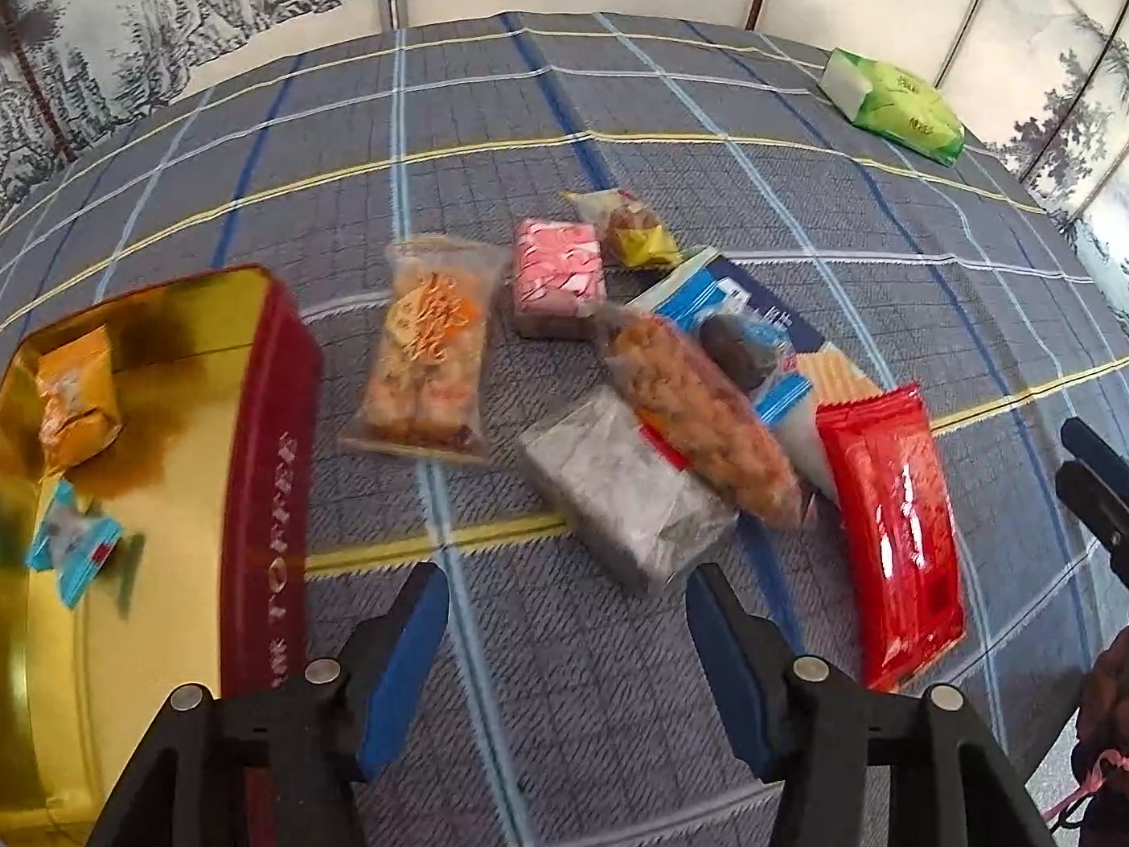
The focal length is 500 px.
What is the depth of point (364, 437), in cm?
15.6
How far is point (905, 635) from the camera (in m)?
0.140
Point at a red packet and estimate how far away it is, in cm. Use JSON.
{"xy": [892, 528], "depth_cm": 14.6}
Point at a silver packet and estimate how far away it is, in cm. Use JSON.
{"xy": [622, 495], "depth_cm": 14.0}
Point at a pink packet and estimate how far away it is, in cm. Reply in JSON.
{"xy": [558, 274], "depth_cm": 17.6}
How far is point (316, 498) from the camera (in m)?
0.159
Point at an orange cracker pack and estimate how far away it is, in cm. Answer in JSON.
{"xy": [429, 351], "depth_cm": 16.4}
